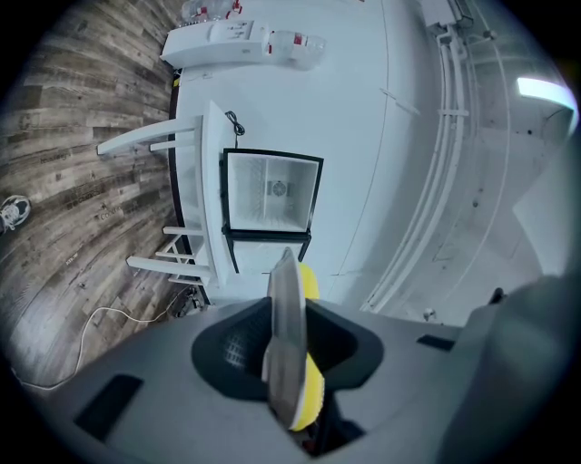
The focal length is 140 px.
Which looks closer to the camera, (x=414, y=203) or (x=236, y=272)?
(x=236, y=272)

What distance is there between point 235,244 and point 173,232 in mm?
846

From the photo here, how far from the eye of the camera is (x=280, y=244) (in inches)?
28.97

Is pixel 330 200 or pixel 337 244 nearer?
pixel 330 200

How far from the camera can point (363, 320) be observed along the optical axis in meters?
0.064

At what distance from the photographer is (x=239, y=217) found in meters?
0.790

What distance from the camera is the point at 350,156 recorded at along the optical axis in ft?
3.956

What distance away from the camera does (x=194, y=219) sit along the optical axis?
126.4 centimetres

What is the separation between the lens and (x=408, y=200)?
4.963ft

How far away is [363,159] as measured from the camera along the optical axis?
4.029 ft

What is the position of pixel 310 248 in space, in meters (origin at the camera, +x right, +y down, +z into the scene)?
(0.239, 0.216, 1.655)

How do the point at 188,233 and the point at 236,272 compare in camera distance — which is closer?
the point at 236,272

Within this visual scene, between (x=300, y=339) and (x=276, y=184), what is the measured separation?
2.715 feet

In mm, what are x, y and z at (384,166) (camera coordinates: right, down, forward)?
(1060, -736, 1283)

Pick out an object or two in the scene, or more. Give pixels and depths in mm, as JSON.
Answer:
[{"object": "fridge", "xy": [270, 195], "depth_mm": 847}]

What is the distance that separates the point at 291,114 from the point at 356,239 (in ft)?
5.235

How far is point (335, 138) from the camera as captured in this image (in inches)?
43.65

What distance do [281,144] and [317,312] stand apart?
1.299m
